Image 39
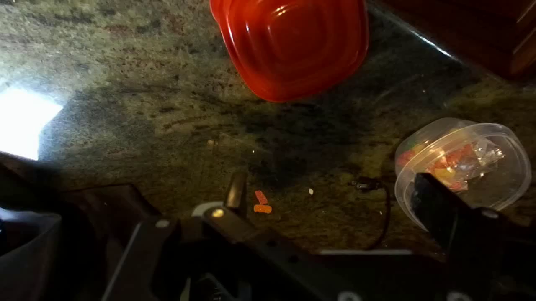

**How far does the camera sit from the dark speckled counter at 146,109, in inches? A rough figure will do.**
Estimated at 15 in.

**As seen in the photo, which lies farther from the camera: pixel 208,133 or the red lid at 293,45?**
I'd go with pixel 208,133.

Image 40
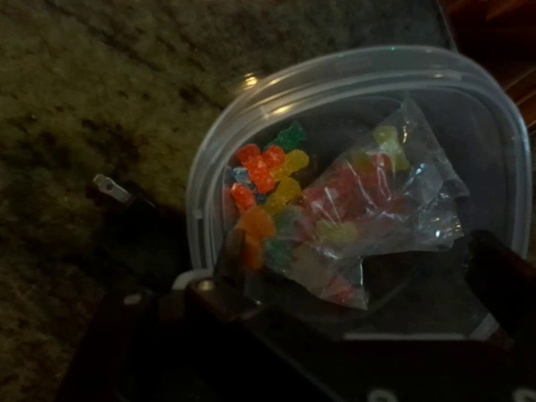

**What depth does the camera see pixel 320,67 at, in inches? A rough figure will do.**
I'd say 6 in.

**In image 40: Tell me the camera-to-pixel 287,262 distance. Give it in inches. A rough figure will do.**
10 in.

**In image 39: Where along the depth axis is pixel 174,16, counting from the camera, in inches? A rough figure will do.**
I'd estimate 13 in.

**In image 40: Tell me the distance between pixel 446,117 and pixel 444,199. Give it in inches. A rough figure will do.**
They're about 2 in apart.

